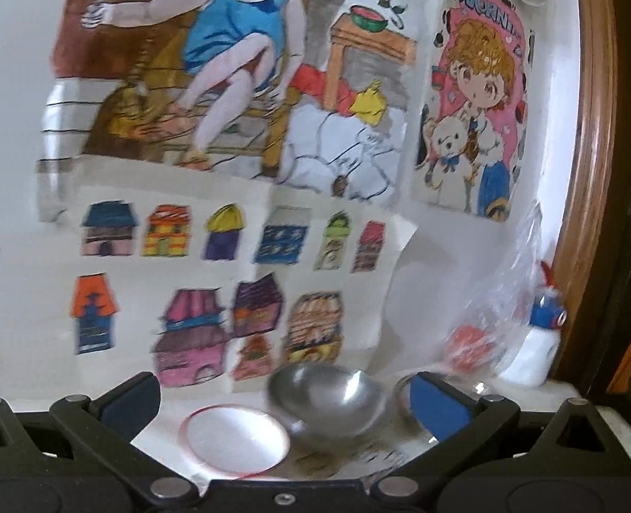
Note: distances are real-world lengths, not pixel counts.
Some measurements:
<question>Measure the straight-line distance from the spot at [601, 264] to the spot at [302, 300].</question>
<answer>The estimated distance from the spot at [302, 300] to the spot at [601, 264] is 570 mm.</answer>
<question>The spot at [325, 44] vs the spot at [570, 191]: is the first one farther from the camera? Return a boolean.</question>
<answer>False</answer>
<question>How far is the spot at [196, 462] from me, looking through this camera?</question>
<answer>The estimated depth of the spot at [196, 462] from the camera is 250 mm.</answer>
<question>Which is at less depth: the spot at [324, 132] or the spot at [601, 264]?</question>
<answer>Comparing the spot at [324, 132] and the spot at [601, 264], the smaller distance from the camera belongs to the spot at [324, 132].</answer>
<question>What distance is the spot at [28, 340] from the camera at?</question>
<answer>The distance from the camera to the spot at [28, 340] is 281 mm.</answer>
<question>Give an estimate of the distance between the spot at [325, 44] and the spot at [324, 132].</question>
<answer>Measured in 3D, the distance from the spot at [325, 44] to the spot at [324, 132] is 94 mm.</answer>
